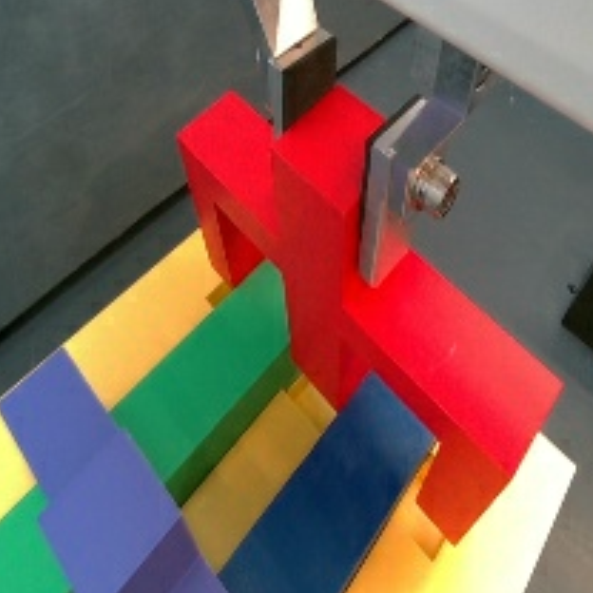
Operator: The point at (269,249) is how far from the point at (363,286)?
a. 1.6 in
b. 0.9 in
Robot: a
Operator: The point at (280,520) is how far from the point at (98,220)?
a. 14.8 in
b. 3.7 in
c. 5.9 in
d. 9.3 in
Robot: d
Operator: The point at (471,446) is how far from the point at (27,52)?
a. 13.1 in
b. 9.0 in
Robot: a
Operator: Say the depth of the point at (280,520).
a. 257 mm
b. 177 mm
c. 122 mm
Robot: b
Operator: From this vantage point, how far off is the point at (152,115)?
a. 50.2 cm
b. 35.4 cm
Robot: b
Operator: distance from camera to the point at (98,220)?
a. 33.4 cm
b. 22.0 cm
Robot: a
